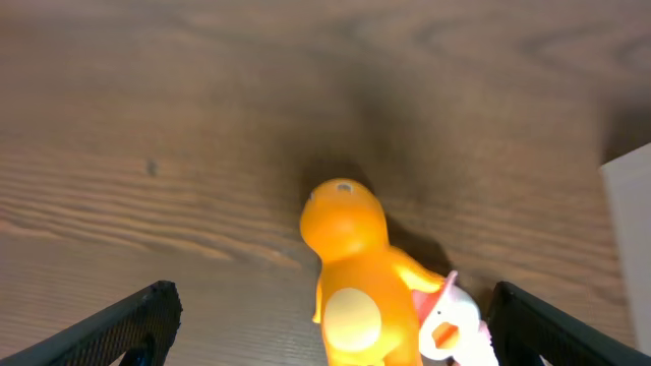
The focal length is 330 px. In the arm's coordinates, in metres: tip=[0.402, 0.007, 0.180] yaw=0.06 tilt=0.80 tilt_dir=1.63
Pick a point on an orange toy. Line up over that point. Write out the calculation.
Orange toy: at (371, 275)
Spot straight below the gripper: (326, 301)
Gap right in the image ~ 0.029 m
Gap up in the image ~ 0.016 m
Image right, in the arm's axes = (cos(yaw), sin(yaw)) = (cos(0.06), sin(0.06)) = (0.998, 0.060)
Image up, in the arm's axes = (-sin(yaw), cos(yaw)) = (-0.060, 0.998)
Move = gap right * image right + gap up * image up = 0.029 * (0.998, 0.060) + 0.016 * (-0.060, 0.998) = (0.028, 0.018) m
Goal = tip + move = (0.402, 0.007) + (0.028, 0.018) = (0.430, 0.025) m
Length of the move = sqrt(0.028**2 + 0.018**2) = 0.033 m
Already lined up (within 0.02 m)? 0.033 >= 0.02, so no
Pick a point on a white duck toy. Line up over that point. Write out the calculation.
White duck toy: at (453, 336)
Spot straight below the gripper: (326, 301)
Gap right in the image ~ 0.083 m
Gap up in the image ~ -0.022 m
Image right, in the arm's axes = (cos(yaw), sin(yaw)) = (cos(0.06), sin(0.06)) = (0.998, 0.060)
Image up, in the arm's axes = (-sin(yaw), cos(yaw)) = (-0.060, 0.998)
Move = gap right * image right + gap up * image up = 0.083 * (0.998, 0.060) + (-0.022) * (-0.060, 0.998) = (0.084, -0.017) m
Goal = tip + move = (0.402, 0.007) + (0.084, -0.017) = (0.486, -0.010) m
Length of the move = sqrt(0.084**2 + (-0.017)**2) = 0.086 m
Already lined up (within 0.02 m)? 0.086 >= 0.02, so no
